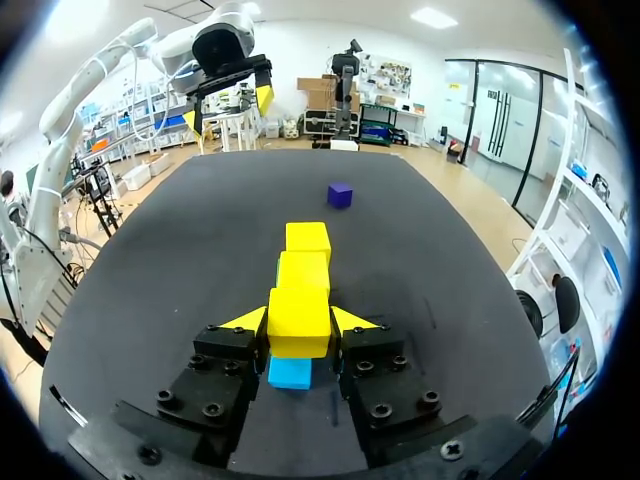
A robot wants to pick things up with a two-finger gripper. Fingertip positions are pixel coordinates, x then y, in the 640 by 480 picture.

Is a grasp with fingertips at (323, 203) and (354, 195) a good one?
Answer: Yes

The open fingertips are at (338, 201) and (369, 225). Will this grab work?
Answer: No

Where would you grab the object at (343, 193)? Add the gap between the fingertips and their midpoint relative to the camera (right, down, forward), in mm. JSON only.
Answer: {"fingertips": [[321, 196], [356, 201]], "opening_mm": 61, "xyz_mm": [55, -58, 353]}

